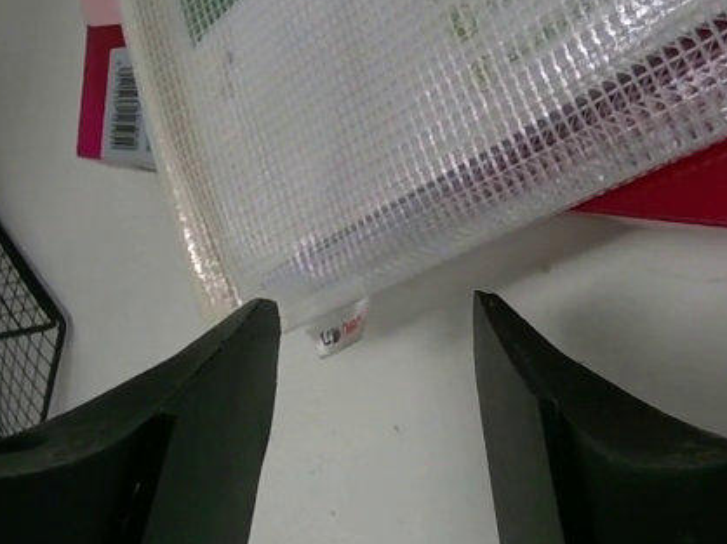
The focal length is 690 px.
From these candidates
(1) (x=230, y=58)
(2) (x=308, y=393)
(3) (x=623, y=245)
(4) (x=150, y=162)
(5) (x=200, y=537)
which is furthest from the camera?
(2) (x=308, y=393)

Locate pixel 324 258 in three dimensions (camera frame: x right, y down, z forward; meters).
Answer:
(-0.009, -0.004, 0.170)

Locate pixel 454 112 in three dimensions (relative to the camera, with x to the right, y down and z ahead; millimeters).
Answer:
(19, -33, 140)

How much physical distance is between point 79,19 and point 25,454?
12.53 inches

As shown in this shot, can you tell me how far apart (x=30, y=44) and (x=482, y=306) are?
0.35 m

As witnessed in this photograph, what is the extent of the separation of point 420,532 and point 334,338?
0.10 meters

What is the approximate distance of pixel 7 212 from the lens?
459 millimetres

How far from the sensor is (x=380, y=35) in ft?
0.51

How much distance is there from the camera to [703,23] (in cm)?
10.4

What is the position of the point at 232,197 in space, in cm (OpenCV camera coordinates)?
(-3.6, -2.1, 19.3)

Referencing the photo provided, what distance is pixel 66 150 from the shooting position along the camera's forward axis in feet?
1.23

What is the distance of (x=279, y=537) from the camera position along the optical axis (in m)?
0.31

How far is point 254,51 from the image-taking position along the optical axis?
0.19 meters

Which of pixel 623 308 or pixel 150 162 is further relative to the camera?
pixel 150 162

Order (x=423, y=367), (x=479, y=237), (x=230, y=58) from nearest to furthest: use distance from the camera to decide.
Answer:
(x=479, y=237) < (x=230, y=58) < (x=423, y=367)

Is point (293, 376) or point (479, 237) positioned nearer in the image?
point (479, 237)

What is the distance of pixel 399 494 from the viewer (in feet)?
0.81

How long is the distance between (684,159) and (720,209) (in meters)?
0.01

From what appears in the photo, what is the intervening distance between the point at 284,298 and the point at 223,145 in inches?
1.97

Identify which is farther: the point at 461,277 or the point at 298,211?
the point at 461,277

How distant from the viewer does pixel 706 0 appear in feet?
0.34

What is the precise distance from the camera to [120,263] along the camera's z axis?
359 millimetres

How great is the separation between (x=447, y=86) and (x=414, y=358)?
108mm
